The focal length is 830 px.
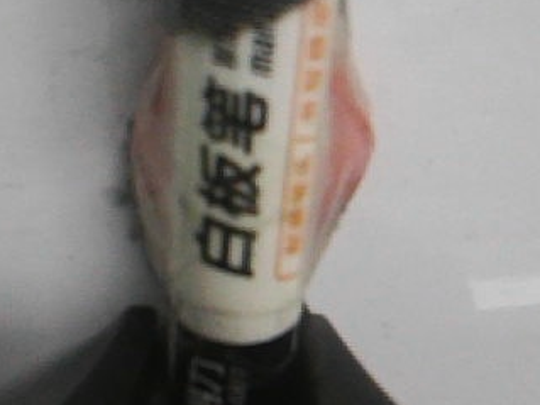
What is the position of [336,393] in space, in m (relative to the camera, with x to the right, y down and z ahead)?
(0.007, 0.022, 0.096)

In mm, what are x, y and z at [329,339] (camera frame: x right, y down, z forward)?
(8, 18, 109)

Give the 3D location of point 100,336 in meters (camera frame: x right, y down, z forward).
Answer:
(-0.027, 0.021, 0.130)

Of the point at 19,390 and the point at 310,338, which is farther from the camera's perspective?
the point at 19,390

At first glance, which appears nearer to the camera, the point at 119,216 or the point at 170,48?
the point at 170,48

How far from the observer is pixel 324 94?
8.3 centimetres

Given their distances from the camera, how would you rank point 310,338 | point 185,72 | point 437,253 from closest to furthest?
point 185,72 < point 310,338 < point 437,253

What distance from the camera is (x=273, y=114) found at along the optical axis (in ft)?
0.267

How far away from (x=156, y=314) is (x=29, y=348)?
2.6 centimetres

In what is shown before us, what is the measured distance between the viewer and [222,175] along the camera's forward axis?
85 millimetres

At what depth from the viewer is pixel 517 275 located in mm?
136

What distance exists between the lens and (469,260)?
134 mm

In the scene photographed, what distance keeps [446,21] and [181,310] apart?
0.174 ft

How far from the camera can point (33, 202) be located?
0.120 meters

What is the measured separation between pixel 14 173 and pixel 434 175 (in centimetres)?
6.2

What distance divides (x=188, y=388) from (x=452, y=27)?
2.34 inches

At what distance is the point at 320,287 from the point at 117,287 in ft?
0.105

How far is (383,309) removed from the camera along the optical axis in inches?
5.38

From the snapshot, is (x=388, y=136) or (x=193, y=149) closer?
(x=193, y=149)

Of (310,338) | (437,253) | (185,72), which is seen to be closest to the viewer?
(185,72)

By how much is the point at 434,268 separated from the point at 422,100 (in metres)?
0.029

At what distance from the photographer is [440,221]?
0.129m

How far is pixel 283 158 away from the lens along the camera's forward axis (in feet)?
0.275
